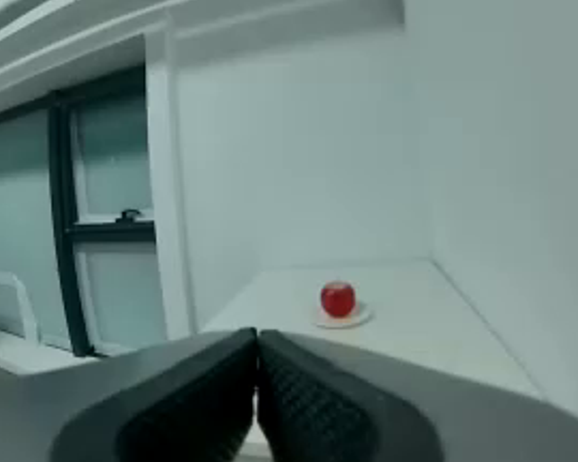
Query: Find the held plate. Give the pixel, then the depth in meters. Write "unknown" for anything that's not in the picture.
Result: unknown
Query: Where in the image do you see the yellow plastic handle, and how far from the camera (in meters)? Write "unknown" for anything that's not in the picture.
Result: unknown
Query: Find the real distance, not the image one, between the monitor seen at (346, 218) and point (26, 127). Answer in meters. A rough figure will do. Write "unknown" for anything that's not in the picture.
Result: unknown
Query: Locate a white table and estimate the distance from the camera (meters). Write "unknown" for anything that's not in the picture.
Result: (454, 326), 0.63 m
Query: Of point (326, 266) and the small plate, which has the smaller depth? Write "unknown" for anything that's not in the picture.
Result: the small plate
